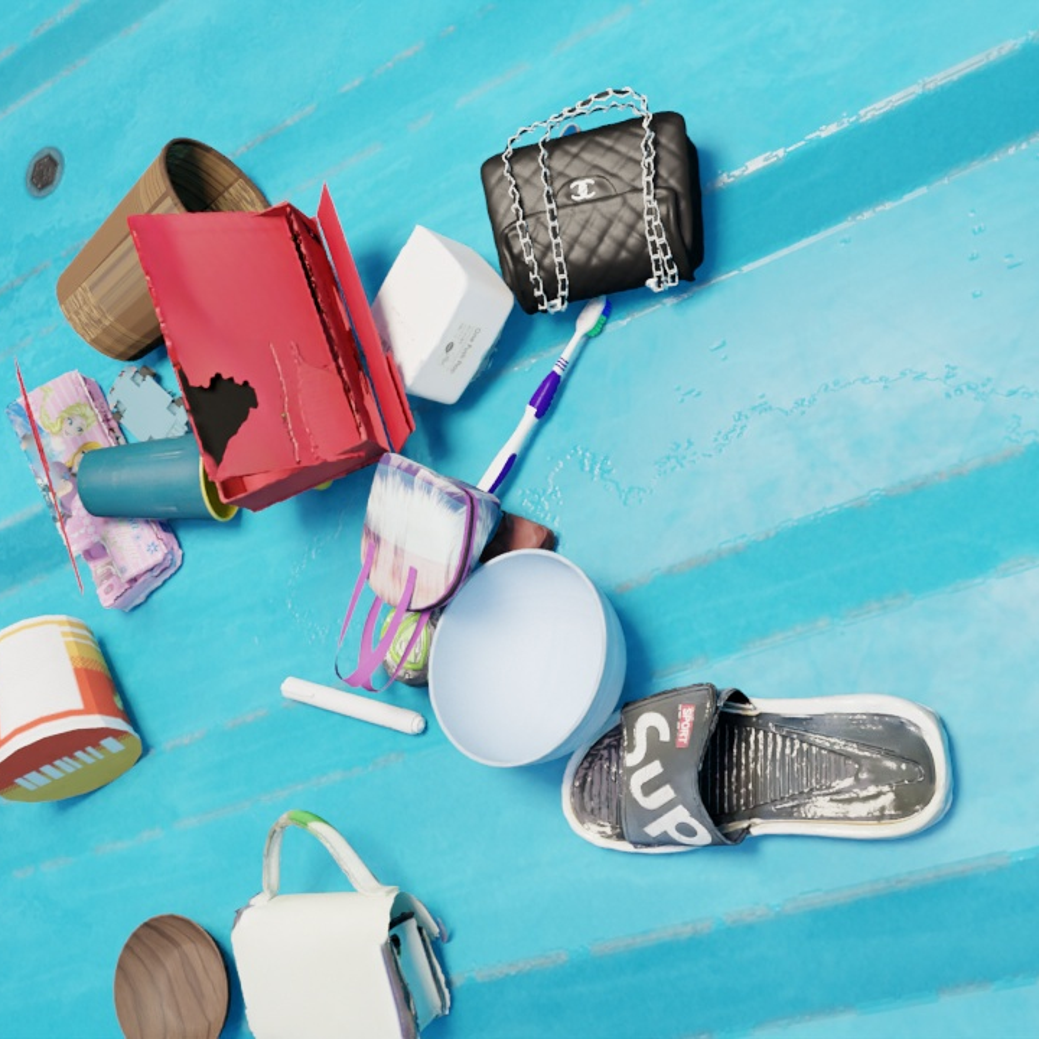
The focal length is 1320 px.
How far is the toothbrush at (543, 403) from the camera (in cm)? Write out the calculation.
Edges: (606, 296), (483, 490)
Real size across the line of sight: about 17.2 cm
Apparent size = sqrt((606 - 483)^2 + (490 - 296)^2) = 230 px
Depth = focal length * real size / apparent size = 1320 * 17.2 / 230 = 98.7 cm
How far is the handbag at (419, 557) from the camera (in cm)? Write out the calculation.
Edges: (445, 477), (354, 687)
Real size across the line of sight: about 16.9 cm
Apparent size = sqrt((445 - 354)^2 + (687 - 477)^2) = 229 px
Depth = focal length * real size / apparent size = 1320 * 16.9 / 229 = 97.4 cm
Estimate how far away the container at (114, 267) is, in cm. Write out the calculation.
Edges: (230, 159), (84, 340)
Real size across the line of sight: about 20.2 cm
Apparent size = sqrt((230 - 84)^2 + (340 - 159)^2) = 233 px
Depth = focal length * real size / apparent size = 1320 * 20.2 / 233 = 114.4 cm
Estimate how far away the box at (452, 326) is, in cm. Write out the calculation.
Edges: (486, 260), (407, 393)
Real size across the line of sight: about 12.0 cm
Apparent size = sqrt((486 - 407)^2 + (393 - 260)^2) = 155 px
Depth = focal length * real size / apparent size = 1320 * 12.0 / 155 = 102.2 cm
